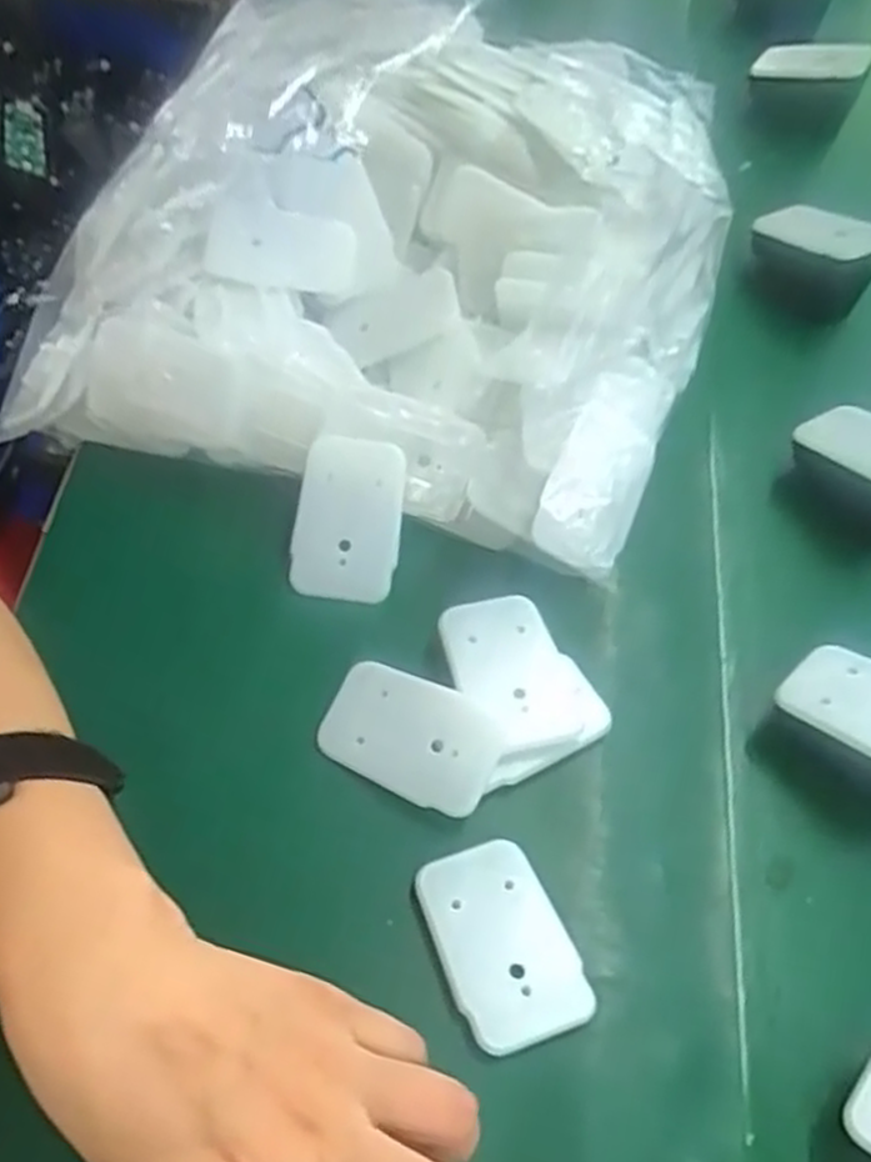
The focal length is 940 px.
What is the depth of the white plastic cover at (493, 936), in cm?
32.7
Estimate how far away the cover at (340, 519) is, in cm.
40.2
